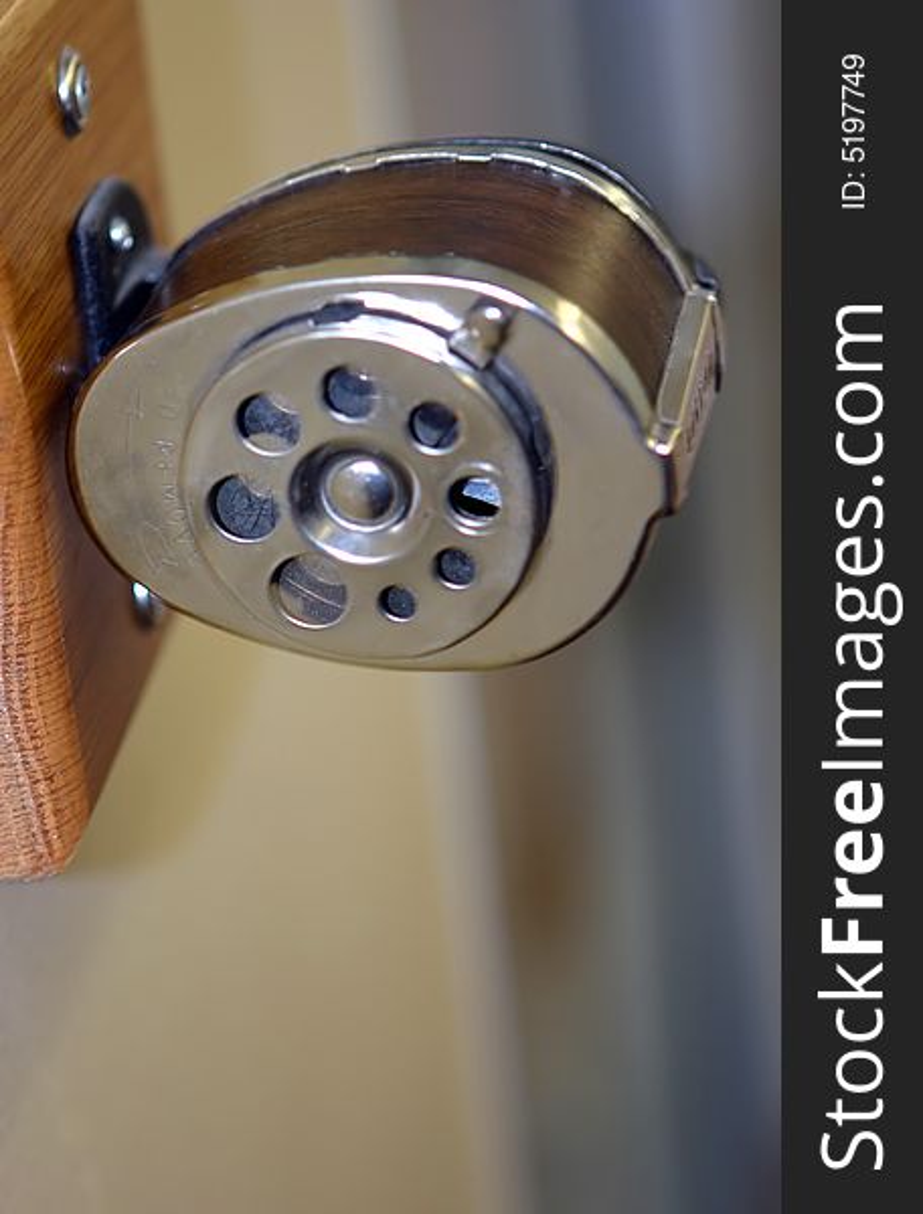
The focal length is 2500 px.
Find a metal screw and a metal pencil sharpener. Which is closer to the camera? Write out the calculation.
Metal screw: at (73, 92), depth ≈ 39.1 cm
Metal pencil sharpener: at (399, 403), depth ≈ 34.5 cm
Depths: 34.5 < 39.1
Closer: metal pencil sharpener
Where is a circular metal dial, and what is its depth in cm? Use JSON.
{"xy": [363, 486], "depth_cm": 35.3}
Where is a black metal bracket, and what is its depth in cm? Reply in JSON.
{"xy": [112, 266], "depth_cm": 39.5}
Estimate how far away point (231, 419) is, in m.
0.355
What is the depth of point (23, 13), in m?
0.375
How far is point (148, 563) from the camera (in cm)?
37.9
